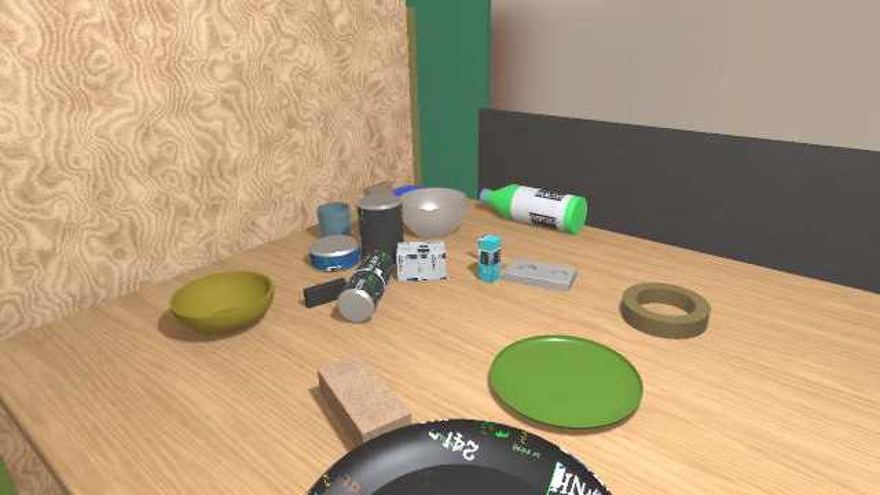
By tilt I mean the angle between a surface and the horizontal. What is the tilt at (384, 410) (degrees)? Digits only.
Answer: 0
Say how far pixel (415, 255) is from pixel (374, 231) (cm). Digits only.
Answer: 8.5
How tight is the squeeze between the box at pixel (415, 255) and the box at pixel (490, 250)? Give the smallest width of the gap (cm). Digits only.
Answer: 5.1
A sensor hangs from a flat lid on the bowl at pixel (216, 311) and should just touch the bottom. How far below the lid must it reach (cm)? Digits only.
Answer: 4.4
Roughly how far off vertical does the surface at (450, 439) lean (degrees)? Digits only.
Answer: 54
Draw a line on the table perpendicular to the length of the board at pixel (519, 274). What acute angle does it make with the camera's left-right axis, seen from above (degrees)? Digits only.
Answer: 65
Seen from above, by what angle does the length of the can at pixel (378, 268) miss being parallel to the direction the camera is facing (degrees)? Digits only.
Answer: 9
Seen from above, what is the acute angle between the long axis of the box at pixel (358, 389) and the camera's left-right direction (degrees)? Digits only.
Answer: 58
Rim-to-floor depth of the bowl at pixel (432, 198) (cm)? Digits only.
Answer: 6.1
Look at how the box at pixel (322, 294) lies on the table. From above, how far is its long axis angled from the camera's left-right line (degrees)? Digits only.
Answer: 33
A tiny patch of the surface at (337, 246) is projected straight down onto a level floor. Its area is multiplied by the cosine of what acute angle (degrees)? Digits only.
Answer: 2
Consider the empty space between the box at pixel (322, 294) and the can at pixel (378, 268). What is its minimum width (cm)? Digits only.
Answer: 0.8
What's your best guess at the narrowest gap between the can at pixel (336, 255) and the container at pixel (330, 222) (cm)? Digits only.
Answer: 3.2
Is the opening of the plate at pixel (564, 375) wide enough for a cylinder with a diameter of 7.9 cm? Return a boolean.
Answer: true
